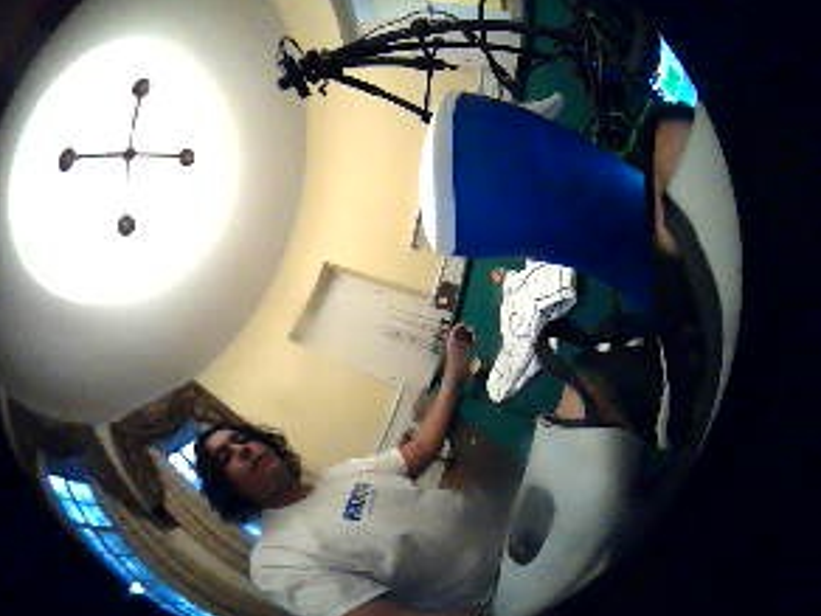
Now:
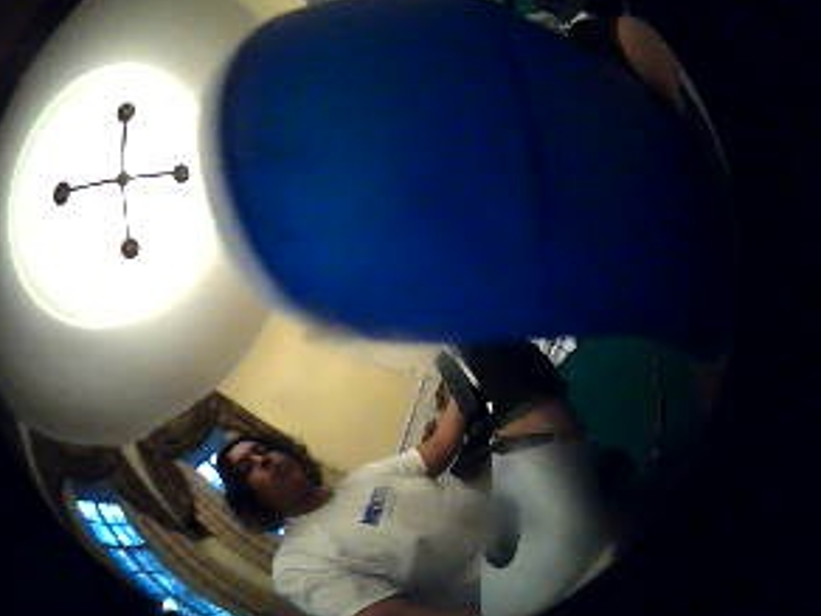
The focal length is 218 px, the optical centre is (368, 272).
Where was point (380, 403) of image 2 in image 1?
[358, 408]
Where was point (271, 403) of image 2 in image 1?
[248, 398]
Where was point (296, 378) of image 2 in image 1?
[276, 375]
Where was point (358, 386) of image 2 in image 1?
[337, 389]
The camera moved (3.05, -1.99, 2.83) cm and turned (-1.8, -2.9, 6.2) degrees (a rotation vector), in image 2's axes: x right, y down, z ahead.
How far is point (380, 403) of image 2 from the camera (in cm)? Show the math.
In image 1: (358, 408)
Lens distortion: too large to triangulate
Depth: about 245.1 cm
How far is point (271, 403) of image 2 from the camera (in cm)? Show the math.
In image 1: (248, 398)
Lens distortion: too large to triangulate
Depth: about 263.5 cm
